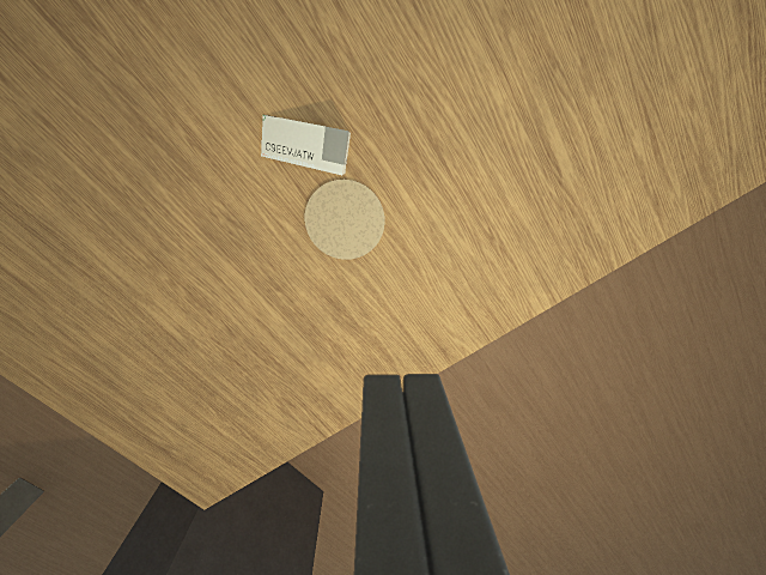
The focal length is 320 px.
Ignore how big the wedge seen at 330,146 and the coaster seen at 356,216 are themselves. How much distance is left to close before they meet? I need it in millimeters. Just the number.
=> 7
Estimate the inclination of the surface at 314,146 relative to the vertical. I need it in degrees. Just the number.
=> 66
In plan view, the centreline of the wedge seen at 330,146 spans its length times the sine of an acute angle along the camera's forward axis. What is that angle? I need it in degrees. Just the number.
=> 11
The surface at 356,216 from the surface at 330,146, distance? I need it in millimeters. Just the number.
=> 86
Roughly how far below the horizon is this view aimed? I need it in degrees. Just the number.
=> 67
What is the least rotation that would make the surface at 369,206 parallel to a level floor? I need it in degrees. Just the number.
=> 0
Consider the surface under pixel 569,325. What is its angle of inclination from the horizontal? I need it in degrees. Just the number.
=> 0
